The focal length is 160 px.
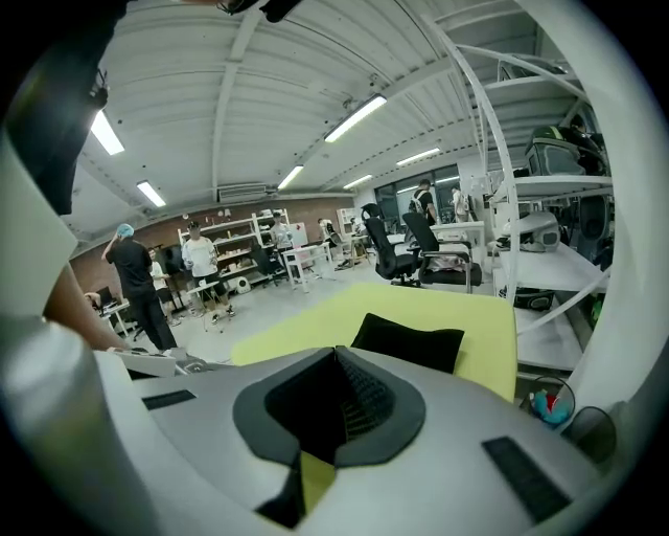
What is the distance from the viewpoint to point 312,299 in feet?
8.080

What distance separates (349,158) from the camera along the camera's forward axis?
3.800m

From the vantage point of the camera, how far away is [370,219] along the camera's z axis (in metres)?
1.572

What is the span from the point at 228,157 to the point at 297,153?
1458 mm

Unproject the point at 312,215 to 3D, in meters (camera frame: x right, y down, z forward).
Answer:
(-0.811, -1.846, 5.147)

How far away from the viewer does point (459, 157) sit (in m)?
3.455

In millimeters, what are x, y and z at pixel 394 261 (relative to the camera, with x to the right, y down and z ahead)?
(608, -90, 1587)

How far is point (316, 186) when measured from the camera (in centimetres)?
519.9

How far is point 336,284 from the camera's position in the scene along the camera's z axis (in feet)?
9.684

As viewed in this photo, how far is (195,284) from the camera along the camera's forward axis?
1.974m

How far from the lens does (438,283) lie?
3.798ft

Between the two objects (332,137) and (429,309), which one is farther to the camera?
(332,137)

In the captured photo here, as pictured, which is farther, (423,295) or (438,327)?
(423,295)

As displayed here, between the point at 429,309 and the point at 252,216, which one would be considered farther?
the point at 252,216

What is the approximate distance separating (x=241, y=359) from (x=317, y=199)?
5573mm

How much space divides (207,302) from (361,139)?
4.401 metres

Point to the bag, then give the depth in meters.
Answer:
(408, 344), 0.279 meters

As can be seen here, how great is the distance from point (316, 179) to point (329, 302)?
17.207 ft
